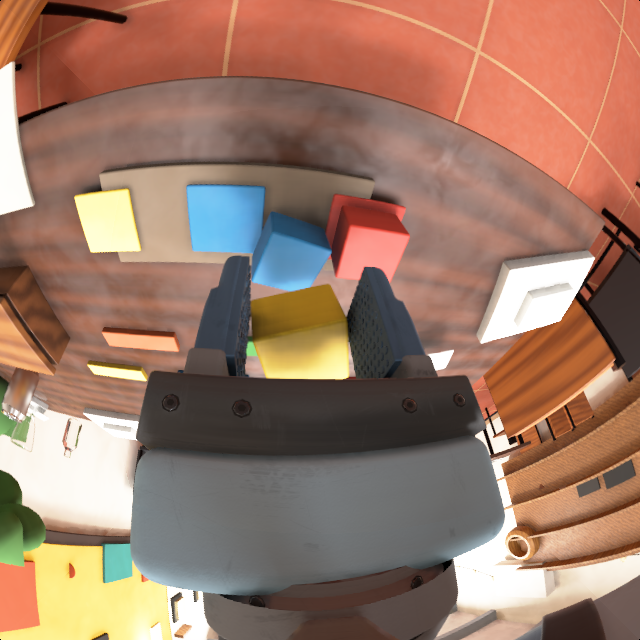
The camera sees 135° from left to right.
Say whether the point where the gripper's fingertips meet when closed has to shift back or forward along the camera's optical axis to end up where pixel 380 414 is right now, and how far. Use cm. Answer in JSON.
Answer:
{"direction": "back", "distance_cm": 6.5}

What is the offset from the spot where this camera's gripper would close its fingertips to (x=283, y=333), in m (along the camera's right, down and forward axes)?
(-0.008, 0.020, -0.006)

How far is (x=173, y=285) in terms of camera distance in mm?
248

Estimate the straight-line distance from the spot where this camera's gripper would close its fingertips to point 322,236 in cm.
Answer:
8.3

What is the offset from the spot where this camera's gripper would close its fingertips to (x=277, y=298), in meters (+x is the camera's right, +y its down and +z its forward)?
(-0.015, 0.002, 0.014)

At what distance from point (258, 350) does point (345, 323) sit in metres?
0.043

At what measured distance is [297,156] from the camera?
0.566 feet

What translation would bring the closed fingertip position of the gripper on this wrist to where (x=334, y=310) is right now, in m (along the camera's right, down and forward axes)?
(0.015, 0.009, 0.002)

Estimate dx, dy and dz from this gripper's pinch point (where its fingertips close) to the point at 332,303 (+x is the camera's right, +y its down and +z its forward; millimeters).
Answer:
(15, 5, 6)

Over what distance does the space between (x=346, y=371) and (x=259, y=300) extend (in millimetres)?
62

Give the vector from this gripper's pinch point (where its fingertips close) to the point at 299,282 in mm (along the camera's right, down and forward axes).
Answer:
(-7, -15, 74)

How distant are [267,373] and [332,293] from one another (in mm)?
54

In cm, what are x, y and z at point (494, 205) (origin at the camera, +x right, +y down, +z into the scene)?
(16.7, -11.0, 20.8)

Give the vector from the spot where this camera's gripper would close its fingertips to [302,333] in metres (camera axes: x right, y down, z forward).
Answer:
(0.000, 0.020, -0.005)

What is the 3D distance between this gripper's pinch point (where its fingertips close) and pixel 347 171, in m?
0.116

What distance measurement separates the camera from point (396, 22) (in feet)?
1.484

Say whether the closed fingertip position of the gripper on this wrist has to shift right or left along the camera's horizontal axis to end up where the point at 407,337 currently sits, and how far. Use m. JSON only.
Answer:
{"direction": "right", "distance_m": 0.040}

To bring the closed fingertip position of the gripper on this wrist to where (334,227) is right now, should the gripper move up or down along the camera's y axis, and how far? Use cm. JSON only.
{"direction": "up", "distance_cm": 5.9}

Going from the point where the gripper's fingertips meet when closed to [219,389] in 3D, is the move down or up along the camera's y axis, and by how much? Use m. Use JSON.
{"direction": "down", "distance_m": 0.031}

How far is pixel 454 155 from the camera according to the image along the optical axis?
17.4 cm
